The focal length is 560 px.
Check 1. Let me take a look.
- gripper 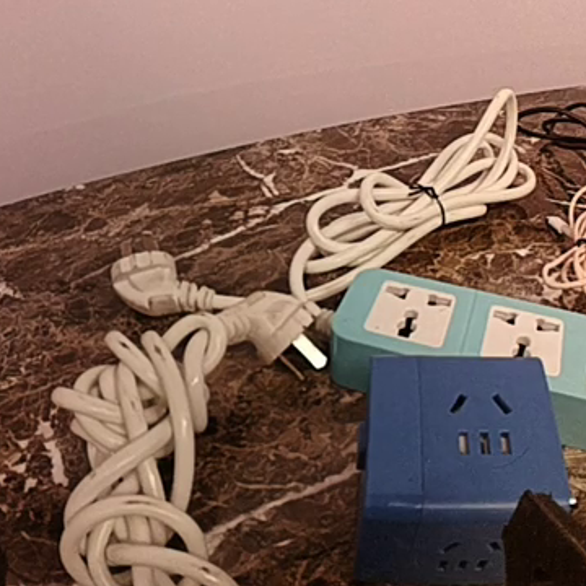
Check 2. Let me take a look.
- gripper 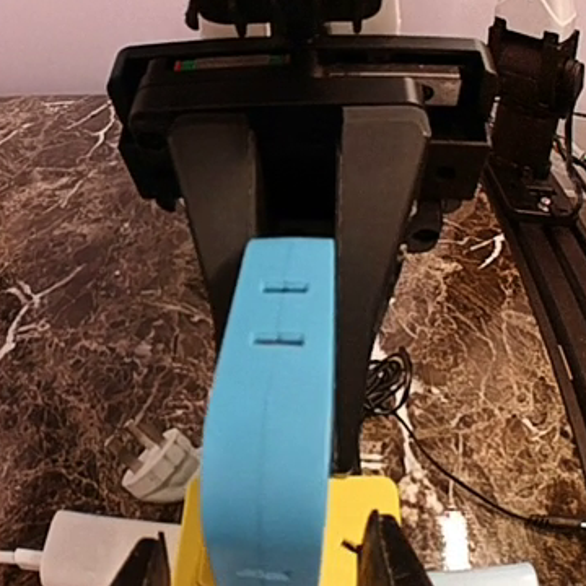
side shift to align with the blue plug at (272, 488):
right by 0.004 m
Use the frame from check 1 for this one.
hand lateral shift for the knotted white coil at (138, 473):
left by 0.031 m
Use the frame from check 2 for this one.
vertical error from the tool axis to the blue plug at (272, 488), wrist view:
up by 0.035 m
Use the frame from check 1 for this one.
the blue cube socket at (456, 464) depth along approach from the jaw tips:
0.041 m
